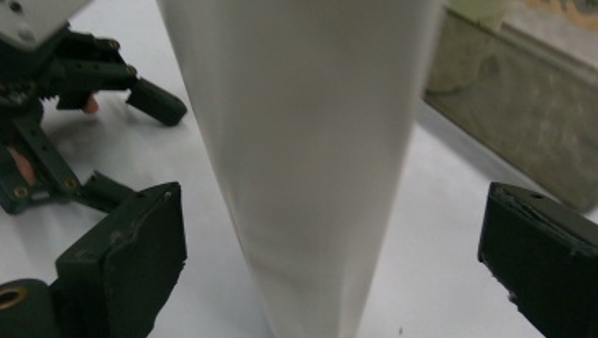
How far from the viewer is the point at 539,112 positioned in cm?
20.3

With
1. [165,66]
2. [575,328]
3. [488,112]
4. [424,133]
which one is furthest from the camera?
[165,66]

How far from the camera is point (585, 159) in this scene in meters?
0.193

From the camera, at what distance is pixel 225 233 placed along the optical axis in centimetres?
22.0

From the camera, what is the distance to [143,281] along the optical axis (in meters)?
0.073

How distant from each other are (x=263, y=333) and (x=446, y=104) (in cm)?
20.0

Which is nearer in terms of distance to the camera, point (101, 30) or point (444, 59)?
point (444, 59)

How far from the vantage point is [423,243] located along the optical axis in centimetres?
21.0

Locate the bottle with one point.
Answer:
(306, 146)

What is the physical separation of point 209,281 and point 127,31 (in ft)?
0.959

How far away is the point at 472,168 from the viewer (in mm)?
242

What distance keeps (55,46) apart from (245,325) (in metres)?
0.193

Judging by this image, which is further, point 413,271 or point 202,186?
point 202,186

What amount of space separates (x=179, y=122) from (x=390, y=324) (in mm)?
209

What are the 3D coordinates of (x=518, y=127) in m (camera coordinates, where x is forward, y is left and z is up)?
(0.220, -0.136, 0.026)

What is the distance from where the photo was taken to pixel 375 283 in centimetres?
19.7

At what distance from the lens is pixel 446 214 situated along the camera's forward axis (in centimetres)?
22.2

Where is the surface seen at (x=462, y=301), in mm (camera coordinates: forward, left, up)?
(189, -88, -71)
